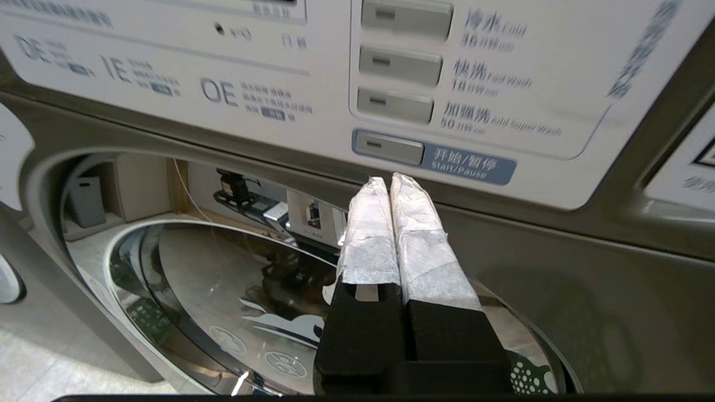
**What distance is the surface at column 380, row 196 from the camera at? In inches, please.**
4.6in

